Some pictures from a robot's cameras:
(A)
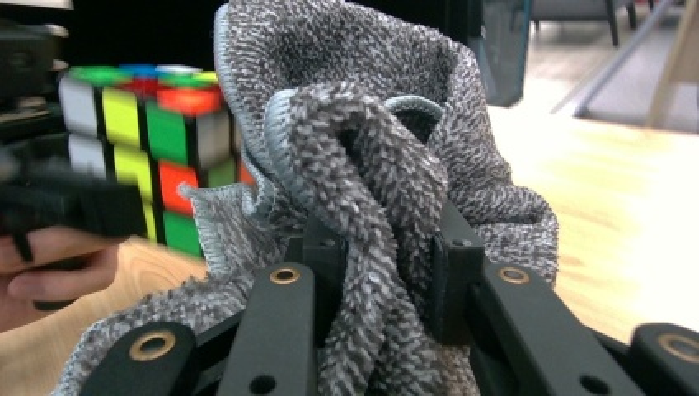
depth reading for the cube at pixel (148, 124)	109 millimeters
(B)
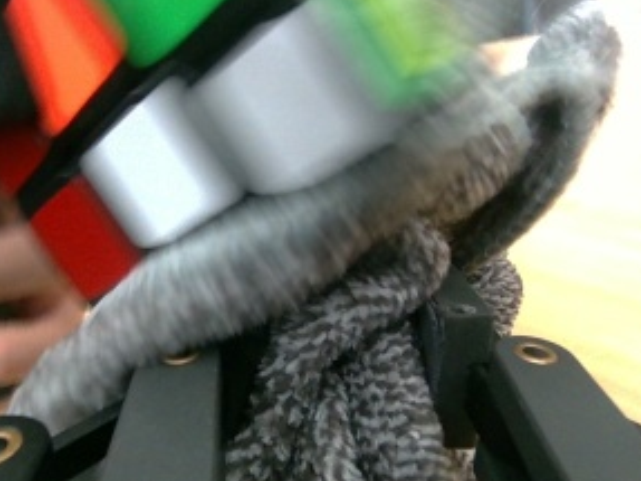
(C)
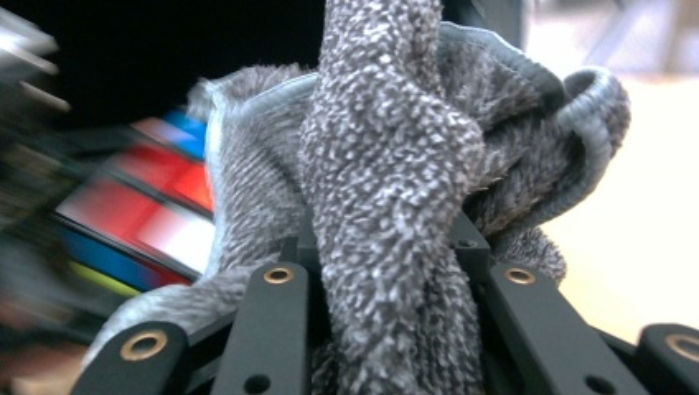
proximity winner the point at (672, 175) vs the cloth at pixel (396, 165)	the cloth at pixel (396, 165)
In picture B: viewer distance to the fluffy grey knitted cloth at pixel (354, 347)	78 millimeters
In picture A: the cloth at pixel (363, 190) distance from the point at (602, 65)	2793 millimeters
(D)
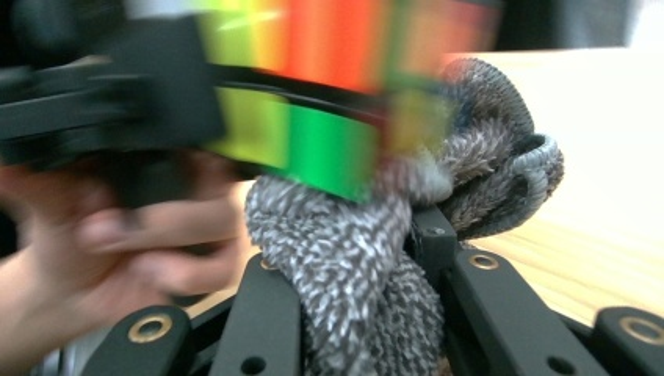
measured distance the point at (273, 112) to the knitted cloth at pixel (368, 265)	38 millimeters
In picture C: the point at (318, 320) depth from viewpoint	73 millimeters
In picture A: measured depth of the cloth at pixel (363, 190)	77 millimeters
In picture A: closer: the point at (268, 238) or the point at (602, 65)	the point at (268, 238)
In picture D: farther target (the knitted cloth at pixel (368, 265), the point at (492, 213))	the point at (492, 213)
